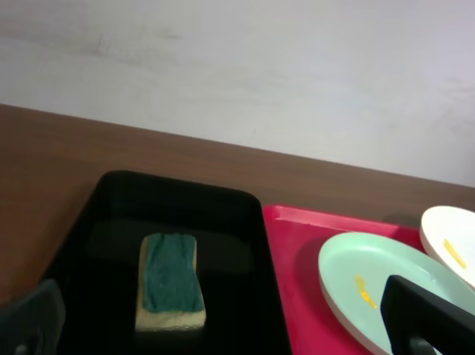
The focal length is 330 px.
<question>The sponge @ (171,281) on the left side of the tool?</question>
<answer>Yes</answer>
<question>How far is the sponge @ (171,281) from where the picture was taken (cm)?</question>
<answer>27.5</answer>
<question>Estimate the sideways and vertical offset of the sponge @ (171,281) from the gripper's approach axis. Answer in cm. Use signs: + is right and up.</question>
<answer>-4.5, -12.5</answer>
